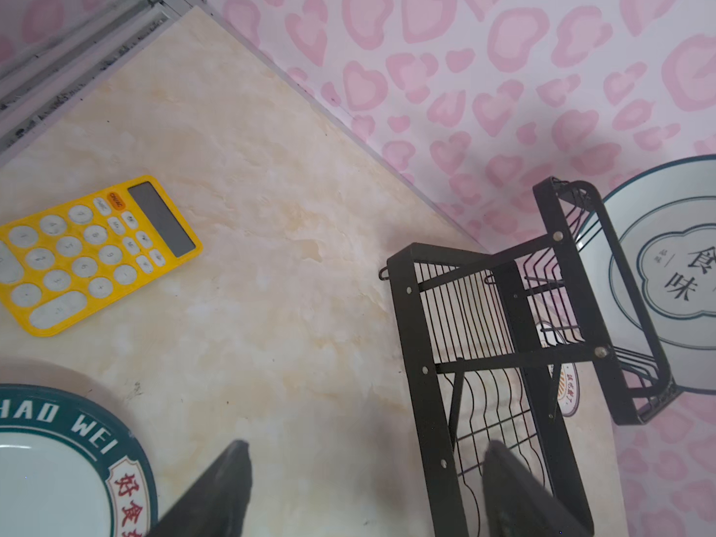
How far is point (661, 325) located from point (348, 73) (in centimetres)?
49.5

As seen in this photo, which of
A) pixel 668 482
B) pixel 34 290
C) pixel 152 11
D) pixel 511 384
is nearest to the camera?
pixel 34 290

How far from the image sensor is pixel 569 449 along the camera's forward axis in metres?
0.51

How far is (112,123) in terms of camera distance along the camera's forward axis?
13.16 inches

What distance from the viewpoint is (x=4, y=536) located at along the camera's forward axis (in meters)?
0.21

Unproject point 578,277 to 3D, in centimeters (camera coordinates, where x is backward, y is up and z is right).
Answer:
(-27.4, -0.7, 18.7)

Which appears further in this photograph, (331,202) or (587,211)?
(331,202)

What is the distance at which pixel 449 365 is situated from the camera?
372 mm

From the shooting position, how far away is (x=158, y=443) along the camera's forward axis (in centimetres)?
27.3

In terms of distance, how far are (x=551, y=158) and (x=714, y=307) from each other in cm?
31.5

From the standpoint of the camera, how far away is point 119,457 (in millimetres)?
244

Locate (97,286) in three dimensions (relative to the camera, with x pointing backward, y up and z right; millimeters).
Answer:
(-274, -14, -215)

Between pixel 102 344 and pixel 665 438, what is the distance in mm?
1064

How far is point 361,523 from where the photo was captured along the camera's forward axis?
0.35 m

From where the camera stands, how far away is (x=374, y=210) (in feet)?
1.70

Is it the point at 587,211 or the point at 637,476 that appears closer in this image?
the point at 587,211

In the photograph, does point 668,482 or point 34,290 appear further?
point 668,482

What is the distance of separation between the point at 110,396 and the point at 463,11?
0.54 m

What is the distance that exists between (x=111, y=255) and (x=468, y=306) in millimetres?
490

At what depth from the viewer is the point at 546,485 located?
52.1cm

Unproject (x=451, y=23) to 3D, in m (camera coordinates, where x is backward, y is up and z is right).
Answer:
(-0.426, 0.298, 0.122)

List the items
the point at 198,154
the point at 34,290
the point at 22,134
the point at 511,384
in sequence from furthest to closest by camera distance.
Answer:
the point at 511,384 → the point at 198,154 → the point at 22,134 → the point at 34,290

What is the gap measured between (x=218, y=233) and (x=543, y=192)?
0.33m
